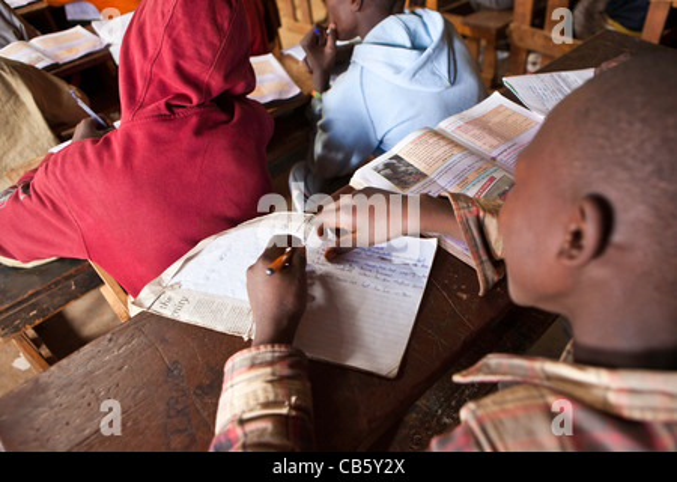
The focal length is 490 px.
The camera's distance to the open exercise book located at [336, 291] comes out to 548 millimeters.
In the depth comparison of the light blue shirt located at [394, 89] and the spot at pixel [191, 219], the closer one is the spot at pixel [191, 219].
The distance between the lens and the spot at pixel [456, 79] is 887 millimeters.
